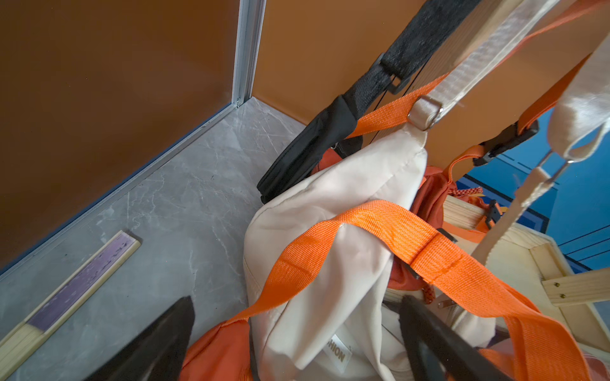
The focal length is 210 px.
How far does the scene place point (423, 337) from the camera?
0.267 ft

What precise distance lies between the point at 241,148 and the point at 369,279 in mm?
350

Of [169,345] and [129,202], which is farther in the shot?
[129,202]

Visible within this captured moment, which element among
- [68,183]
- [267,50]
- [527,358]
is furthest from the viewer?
[267,50]

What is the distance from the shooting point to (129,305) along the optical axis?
9.60 inches

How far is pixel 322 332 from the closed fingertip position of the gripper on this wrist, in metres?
0.139

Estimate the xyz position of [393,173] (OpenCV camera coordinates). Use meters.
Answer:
(0.087, -0.012, 0.197)

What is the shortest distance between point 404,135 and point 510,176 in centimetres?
51.3

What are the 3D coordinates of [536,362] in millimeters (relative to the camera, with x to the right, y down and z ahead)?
(210, 144, 188)

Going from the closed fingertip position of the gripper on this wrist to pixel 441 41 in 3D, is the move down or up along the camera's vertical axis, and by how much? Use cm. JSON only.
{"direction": "up", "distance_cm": 14.1}

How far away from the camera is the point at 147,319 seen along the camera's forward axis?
24.1cm

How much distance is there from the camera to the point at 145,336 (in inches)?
2.69

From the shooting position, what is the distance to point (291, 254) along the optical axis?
0.648 feet

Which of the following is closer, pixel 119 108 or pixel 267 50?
pixel 119 108

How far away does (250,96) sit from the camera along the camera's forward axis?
0.617m

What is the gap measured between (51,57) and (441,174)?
478mm

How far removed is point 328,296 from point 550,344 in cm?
18.7

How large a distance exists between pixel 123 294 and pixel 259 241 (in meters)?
0.168

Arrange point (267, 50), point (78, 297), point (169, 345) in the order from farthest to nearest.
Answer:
point (267, 50)
point (78, 297)
point (169, 345)

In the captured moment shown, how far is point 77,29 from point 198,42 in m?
0.198

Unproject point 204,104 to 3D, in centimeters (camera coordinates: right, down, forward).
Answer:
(-21.5, -17.7, 48.9)

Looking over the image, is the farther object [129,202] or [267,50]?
[267,50]

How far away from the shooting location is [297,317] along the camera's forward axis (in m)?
0.214

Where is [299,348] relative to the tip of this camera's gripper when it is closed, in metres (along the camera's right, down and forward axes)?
(0.000, 0.097, 0.112)

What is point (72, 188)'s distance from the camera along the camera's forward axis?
0.962 feet

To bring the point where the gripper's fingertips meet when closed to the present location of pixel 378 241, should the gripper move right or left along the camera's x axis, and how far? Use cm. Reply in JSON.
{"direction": "right", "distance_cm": 7.7}

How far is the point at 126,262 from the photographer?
0.268 m
